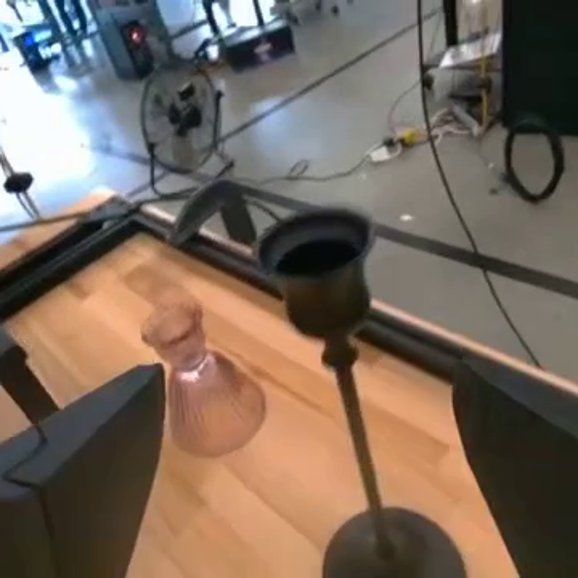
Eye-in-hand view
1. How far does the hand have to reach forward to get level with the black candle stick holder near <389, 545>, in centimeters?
9.0
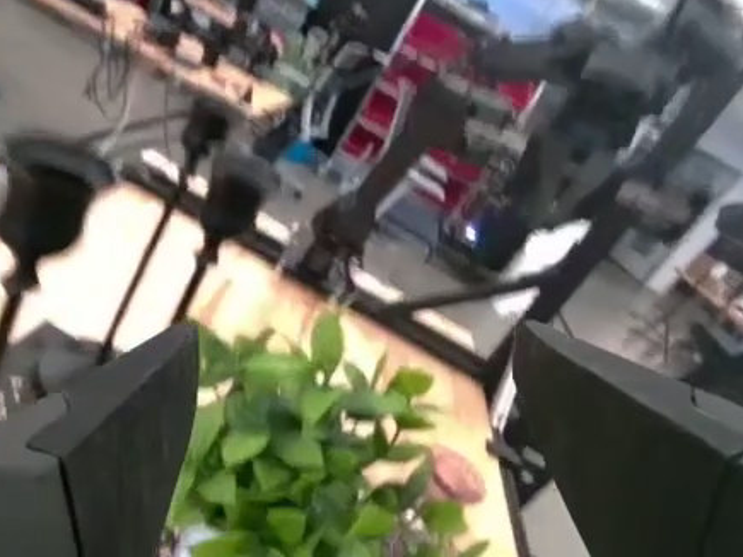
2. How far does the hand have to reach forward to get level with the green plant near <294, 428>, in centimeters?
8.9
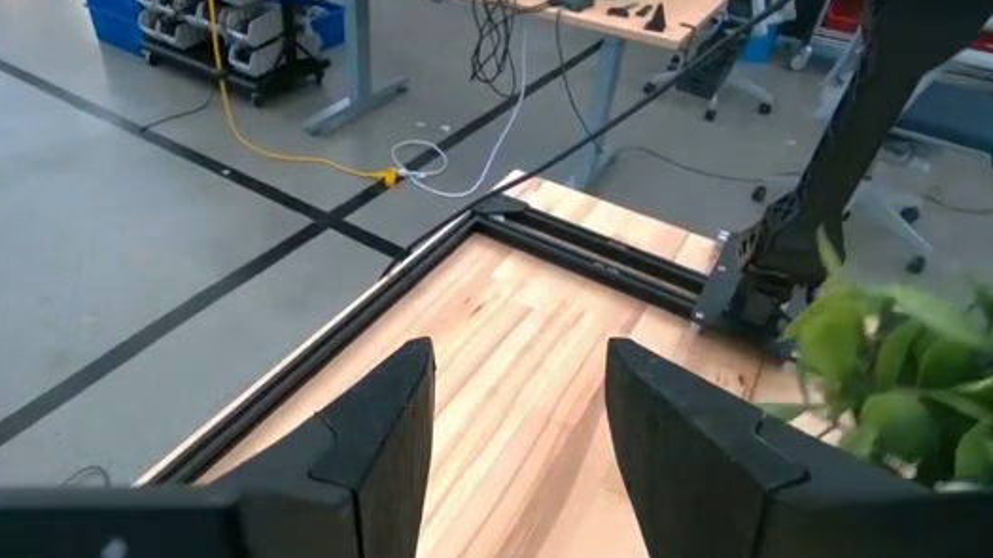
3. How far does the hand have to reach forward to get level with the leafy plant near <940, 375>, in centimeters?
7.3
